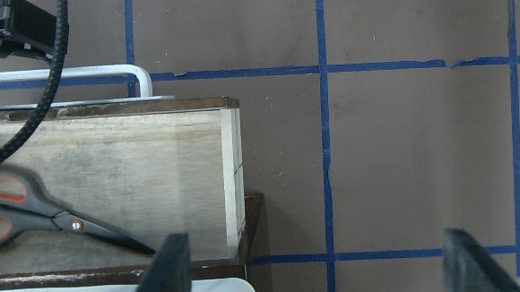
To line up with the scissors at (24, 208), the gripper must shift left.
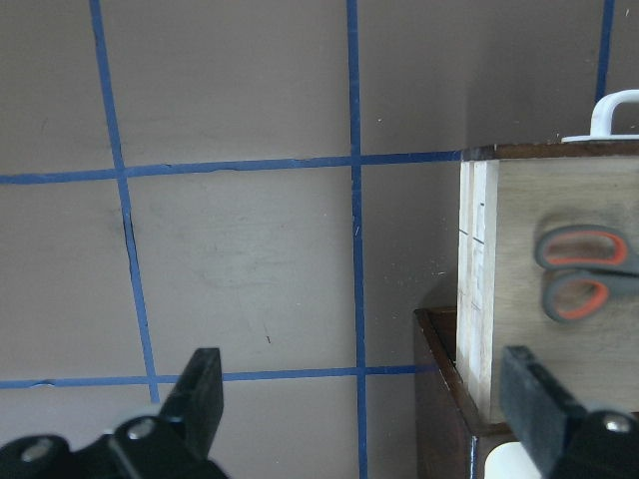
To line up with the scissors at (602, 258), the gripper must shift right.
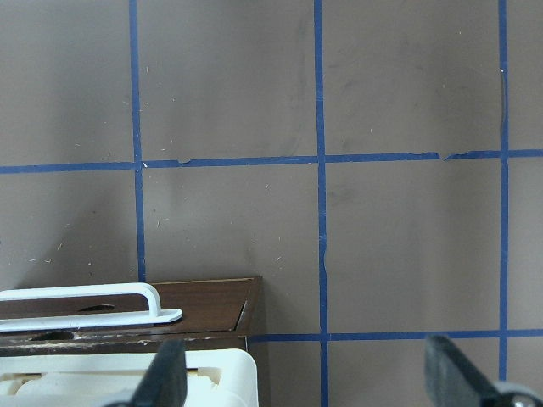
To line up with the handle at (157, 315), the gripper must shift left.
